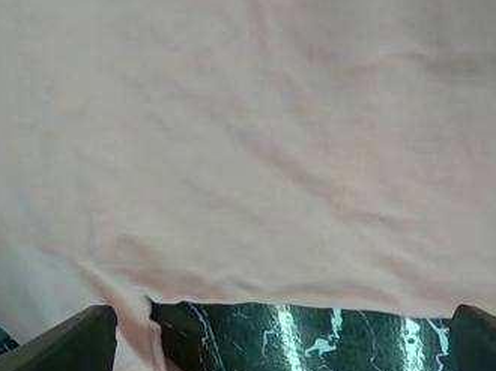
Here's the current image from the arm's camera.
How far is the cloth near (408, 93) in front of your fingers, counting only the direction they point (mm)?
approx. 101 millimetres

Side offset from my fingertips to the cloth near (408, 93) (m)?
0.046 metres to the right

